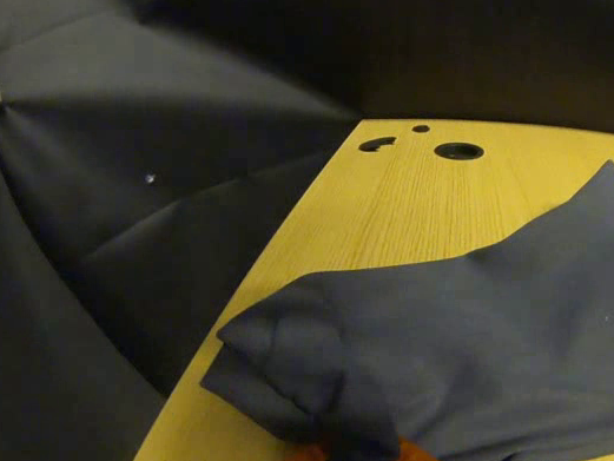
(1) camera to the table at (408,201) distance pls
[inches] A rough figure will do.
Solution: 12
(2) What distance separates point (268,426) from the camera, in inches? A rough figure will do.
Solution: 5
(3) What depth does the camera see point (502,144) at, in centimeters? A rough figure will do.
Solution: 39
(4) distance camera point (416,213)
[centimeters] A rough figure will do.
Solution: 28
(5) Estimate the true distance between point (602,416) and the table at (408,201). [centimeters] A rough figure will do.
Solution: 23
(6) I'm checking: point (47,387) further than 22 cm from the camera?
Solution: Yep
